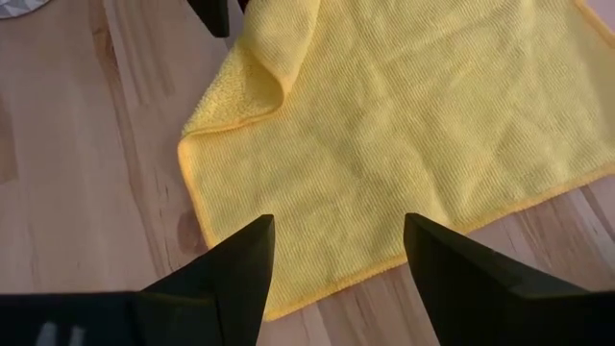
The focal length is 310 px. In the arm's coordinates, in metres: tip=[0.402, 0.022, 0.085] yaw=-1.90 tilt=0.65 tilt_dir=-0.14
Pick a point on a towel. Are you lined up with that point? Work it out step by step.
Towel: pixel (389, 107)
Where the gripper would land if it went straight down: (350, 243)
Error right in the image: about 0.031 m
Error up in the image: about 0.093 m
Image right, in the arm's axes = (cos(yaw), sin(yaw)) = (cos(-1.90), sin(-1.90)) = (-0.323, -0.946)
Image up, in the arm's axes = (-sin(yaw), cos(yaw)) = (0.946, -0.323)
Move = error right * image right + error up * image up = 0.031 * (-0.323, -0.946) + 0.093 * (0.946, -0.323) = (0.078, -0.059) m
Goal = tip + move = (0.402, 0.022) + (0.078, -0.059) = (0.480, -0.037) m
Distance to move = sqrt(0.078^2 + (-0.059)^2) = 0.098 m
Lined up (within 0.02 m)? 0.098 >= 0.02, so no
